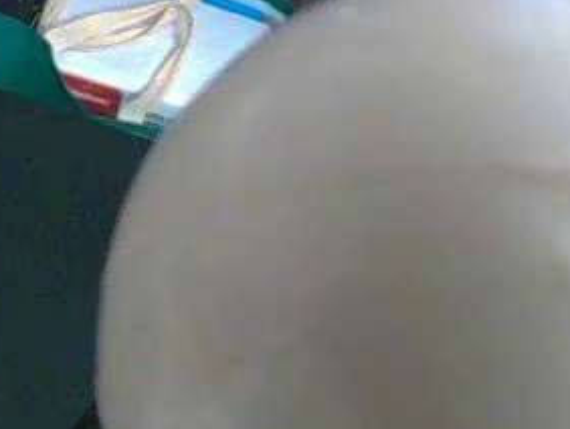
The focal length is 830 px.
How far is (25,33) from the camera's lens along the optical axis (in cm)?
75.4

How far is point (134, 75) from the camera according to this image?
0.791 metres

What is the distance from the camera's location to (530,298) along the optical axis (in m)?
0.071

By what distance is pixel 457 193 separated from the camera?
7.3cm

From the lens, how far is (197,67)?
32.34 inches

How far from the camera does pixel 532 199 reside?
74mm

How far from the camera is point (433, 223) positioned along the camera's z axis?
7.3 centimetres

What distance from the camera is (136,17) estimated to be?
82.8cm
